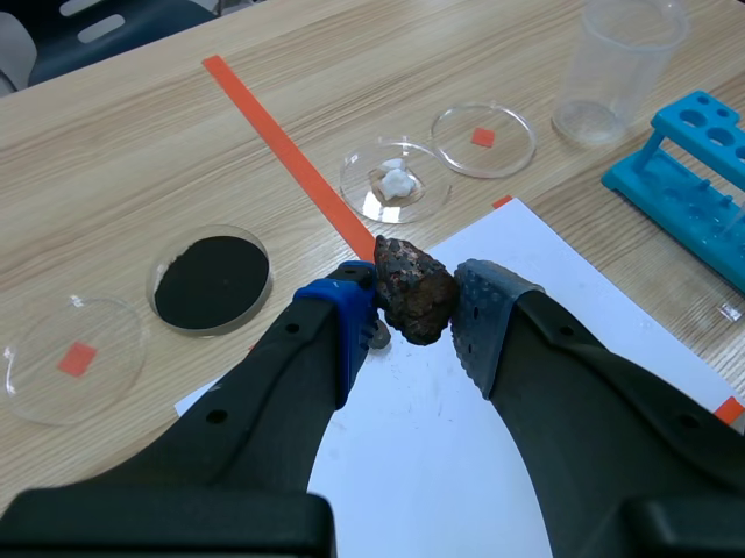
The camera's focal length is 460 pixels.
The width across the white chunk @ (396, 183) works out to 1.0 inches.
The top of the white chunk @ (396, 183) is 0.6 inches above the work surface.
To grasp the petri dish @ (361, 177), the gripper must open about 3.5 inches.
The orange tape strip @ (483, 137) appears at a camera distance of 16.0 inches.
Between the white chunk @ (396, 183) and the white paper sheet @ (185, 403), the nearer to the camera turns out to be the white paper sheet.
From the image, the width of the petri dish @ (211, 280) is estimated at 3.5 inches.
